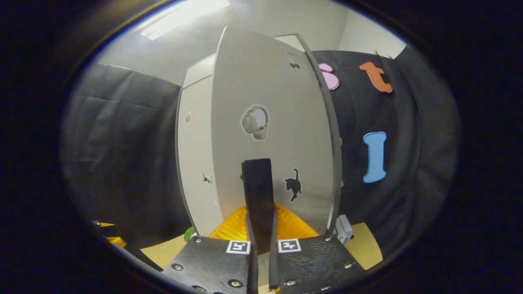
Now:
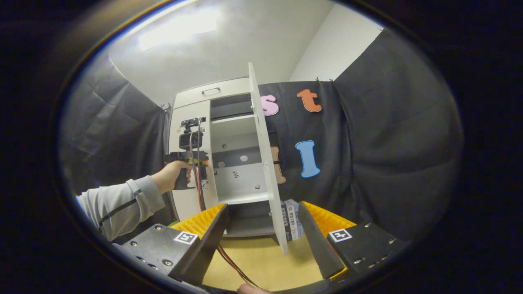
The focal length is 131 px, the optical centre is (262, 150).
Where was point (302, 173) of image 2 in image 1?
[364, 177]
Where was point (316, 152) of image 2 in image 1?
[386, 149]
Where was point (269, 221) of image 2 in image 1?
hidden
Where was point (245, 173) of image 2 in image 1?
hidden
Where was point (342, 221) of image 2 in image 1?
on the gripper
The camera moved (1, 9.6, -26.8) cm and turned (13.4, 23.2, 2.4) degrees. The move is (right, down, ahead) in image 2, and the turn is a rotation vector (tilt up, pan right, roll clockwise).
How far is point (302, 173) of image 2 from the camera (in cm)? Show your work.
Same point in image 1: (364, 177)
Lens distortion: too large to triangulate
Depth: about 92.0 cm
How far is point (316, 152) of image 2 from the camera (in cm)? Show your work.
Same point in image 1: (386, 149)
Lens distortion: too large to triangulate
Depth: about 93.9 cm
